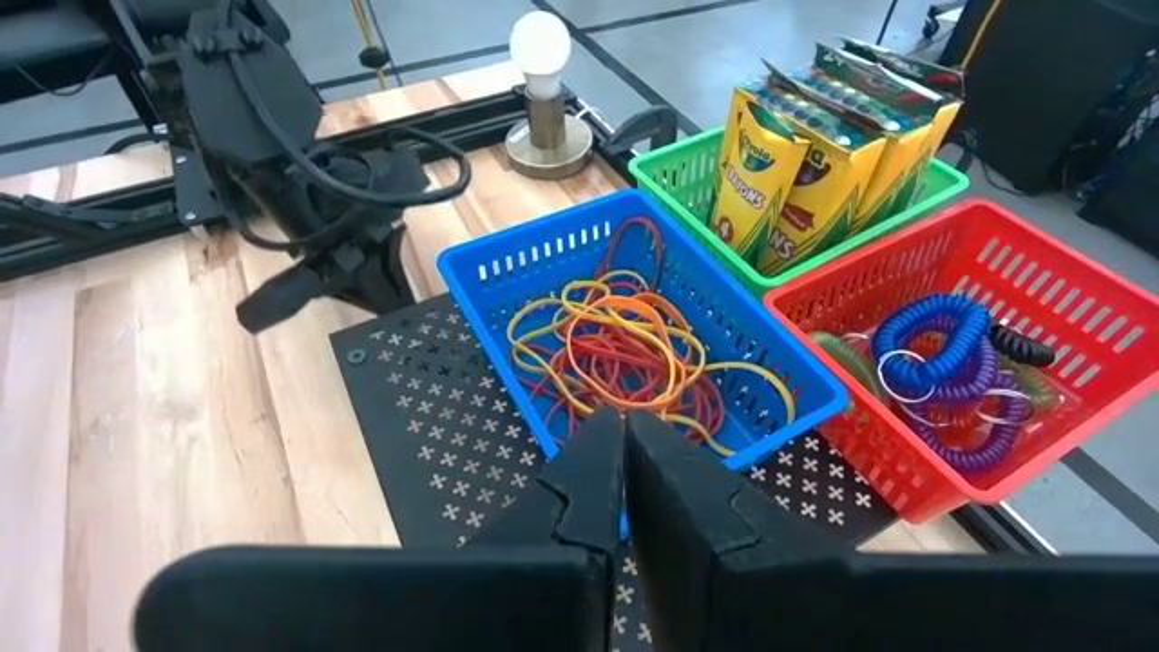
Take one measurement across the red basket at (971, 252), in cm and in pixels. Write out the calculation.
Actual size ~ 15.1 cm
Opposite edges: (821, 427), (1123, 279)
Apparent size = sqrt((1123 - 821)**2 + (427 - 279)**2) = 336 px
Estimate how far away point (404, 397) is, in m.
0.290
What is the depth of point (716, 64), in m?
2.654
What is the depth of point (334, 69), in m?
2.613
